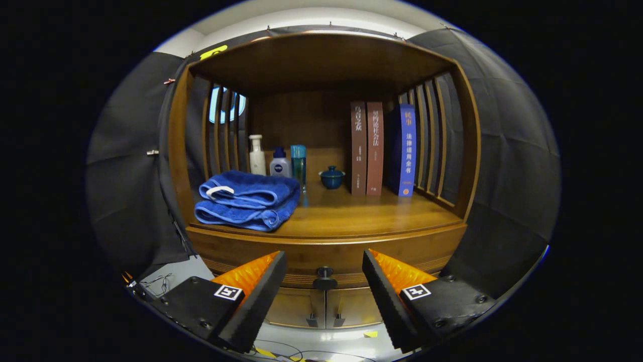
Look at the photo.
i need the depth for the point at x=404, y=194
around 38.5 cm
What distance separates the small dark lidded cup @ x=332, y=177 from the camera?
around 43.5 cm
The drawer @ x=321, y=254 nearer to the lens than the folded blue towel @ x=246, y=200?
yes
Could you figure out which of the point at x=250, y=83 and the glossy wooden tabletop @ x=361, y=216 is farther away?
the point at x=250, y=83
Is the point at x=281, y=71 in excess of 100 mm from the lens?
yes
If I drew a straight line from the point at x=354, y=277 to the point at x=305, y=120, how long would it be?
around 52.5 cm
